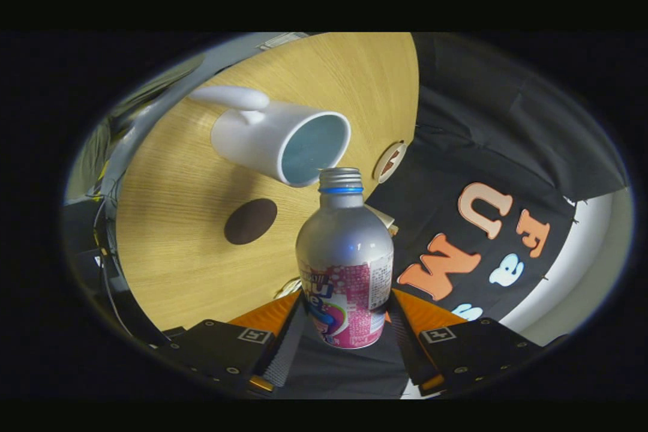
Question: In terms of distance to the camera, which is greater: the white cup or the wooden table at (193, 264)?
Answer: wooden table

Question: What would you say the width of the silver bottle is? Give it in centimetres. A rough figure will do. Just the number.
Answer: 6

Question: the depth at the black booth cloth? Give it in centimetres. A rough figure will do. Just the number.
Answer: 71

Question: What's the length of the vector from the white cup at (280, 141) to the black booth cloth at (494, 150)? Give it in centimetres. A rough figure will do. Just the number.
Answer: 108

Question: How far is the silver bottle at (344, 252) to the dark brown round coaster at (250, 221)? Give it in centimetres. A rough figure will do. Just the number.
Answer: 21

